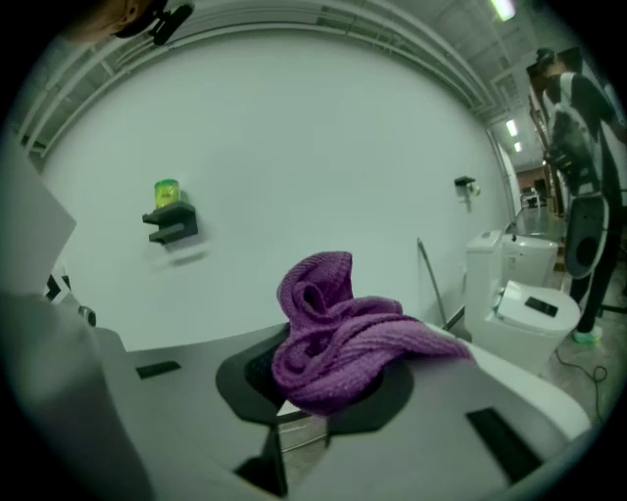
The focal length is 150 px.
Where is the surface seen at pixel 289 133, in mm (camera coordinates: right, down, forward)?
(-110, -491, 514)

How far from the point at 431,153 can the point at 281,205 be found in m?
1.08

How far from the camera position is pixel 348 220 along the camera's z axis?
597 millimetres

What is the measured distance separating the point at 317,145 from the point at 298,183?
204 millimetres

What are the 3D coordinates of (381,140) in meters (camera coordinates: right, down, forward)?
(0.345, -0.590, 0.638)

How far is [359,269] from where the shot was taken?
2.032 ft

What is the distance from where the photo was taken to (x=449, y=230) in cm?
81.0

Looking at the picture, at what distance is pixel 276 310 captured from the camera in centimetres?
53.0

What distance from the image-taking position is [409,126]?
0.70 m

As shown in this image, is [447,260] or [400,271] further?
[447,260]

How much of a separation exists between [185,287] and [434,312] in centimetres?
134.4

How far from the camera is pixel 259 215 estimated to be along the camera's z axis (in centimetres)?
50.2

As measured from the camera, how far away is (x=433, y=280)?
27.56 inches

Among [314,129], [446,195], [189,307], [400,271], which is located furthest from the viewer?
[446,195]

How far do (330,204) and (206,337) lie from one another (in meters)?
0.72

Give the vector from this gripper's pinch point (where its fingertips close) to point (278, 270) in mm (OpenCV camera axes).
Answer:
(-128, 14, 421)

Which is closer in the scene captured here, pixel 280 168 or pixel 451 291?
pixel 280 168

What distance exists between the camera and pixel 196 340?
1.452ft

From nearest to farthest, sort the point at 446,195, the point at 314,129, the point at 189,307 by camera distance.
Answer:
the point at 189,307, the point at 314,129, the point at 446,195

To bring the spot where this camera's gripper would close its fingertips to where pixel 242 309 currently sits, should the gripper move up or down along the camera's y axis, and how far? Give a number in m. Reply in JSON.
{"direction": "down", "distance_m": 0.159}

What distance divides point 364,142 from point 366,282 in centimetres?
67.1

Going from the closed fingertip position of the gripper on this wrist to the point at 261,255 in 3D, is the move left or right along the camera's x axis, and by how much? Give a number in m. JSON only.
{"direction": "left", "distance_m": 0.188}

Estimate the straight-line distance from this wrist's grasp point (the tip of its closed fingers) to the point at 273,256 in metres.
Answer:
0.44

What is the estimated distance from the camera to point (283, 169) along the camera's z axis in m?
0.52

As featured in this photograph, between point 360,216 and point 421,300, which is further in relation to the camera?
point 421,300

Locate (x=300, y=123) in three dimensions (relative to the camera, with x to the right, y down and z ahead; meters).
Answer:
(-0.068, -0.556, 0.523)

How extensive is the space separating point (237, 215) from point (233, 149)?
271 mm
